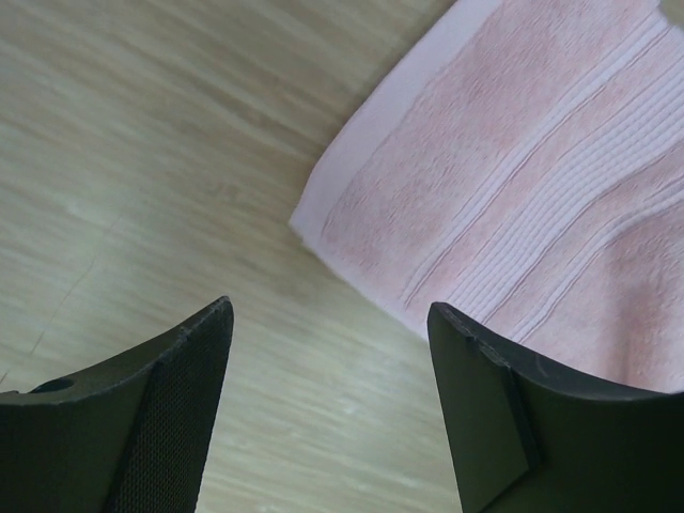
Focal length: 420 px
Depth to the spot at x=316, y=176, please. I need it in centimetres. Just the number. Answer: 18.6
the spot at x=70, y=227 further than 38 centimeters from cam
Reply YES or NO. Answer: NO
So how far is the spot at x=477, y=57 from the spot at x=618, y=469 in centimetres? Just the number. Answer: 17.4
